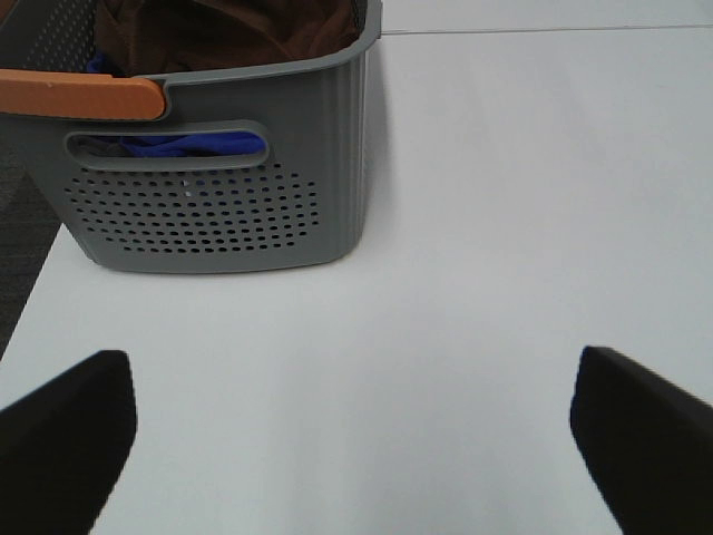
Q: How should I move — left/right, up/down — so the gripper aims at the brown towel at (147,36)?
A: 170 mm to the left, then 70 mm up
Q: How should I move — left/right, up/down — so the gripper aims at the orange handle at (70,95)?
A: 150 mm to the left, then 41 mm up
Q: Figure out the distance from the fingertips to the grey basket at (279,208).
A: 277 mm
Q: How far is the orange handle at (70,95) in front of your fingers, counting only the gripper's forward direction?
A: 208 mm
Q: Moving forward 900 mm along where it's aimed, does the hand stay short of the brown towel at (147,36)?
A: nope
